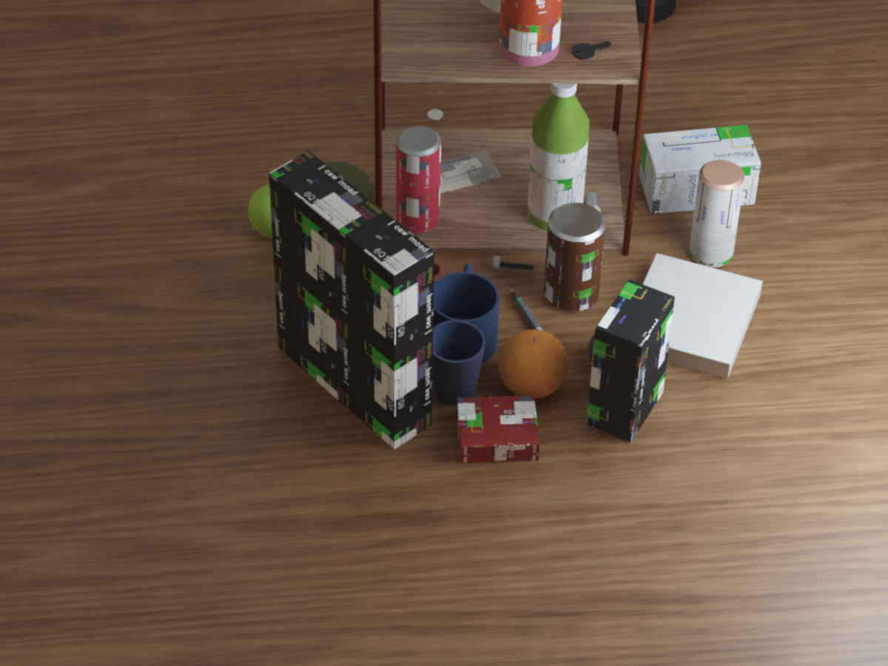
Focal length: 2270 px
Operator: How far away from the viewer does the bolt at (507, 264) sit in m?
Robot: 2.71
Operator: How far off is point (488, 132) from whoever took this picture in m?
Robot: 2.89
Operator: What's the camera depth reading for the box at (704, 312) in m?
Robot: 2.64
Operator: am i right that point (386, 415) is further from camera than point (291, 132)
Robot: No.
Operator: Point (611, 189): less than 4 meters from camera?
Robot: Yes.
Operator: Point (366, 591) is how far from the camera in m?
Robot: 2.39
